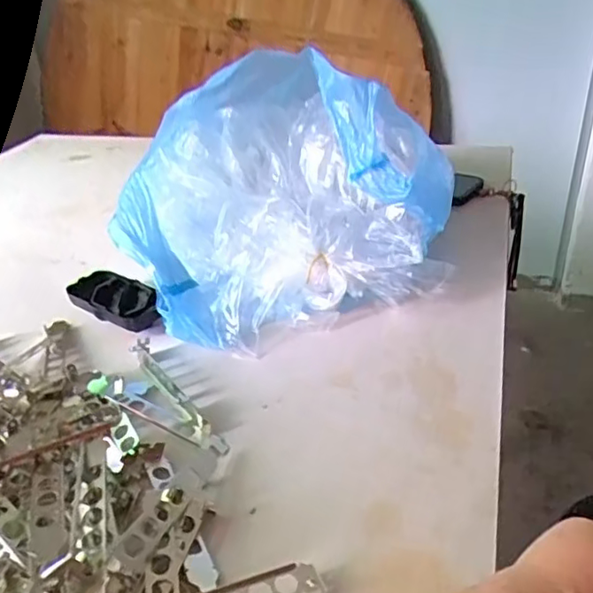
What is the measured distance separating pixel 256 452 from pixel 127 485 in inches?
3.63

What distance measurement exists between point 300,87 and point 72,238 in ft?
1.197

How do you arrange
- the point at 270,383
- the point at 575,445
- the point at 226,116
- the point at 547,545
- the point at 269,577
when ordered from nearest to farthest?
the point at 547,545, the point at 269,577, the point at 270,383, the point at 226,116, the point at 575,445

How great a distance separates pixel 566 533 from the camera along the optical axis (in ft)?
0.906

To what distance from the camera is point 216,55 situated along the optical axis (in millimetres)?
1524

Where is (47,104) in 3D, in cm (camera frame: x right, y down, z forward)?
(-71.1, -54.7, 166.7)

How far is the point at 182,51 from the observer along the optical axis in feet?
5.077

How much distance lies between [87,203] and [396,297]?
0.508 metres

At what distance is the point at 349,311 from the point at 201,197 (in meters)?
0.192

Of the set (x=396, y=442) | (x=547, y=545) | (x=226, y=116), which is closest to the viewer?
(x=547, y=545)

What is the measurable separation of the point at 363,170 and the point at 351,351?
0.166 m

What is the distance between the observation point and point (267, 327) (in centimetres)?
55.0

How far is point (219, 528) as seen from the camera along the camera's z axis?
372mm

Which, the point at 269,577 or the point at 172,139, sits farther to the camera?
the point at 172,139

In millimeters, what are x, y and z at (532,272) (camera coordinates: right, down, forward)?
(752, -78, 1863)

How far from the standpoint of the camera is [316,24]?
164.2 centimetres

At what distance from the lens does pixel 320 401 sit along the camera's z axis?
0.463 m

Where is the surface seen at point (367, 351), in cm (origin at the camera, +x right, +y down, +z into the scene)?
(6.2, 4.8, 50.6)

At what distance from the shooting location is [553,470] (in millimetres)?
1244

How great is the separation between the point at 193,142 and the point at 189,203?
0.064 m

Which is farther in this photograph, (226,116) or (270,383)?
(226,116)

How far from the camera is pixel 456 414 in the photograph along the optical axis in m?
0.437
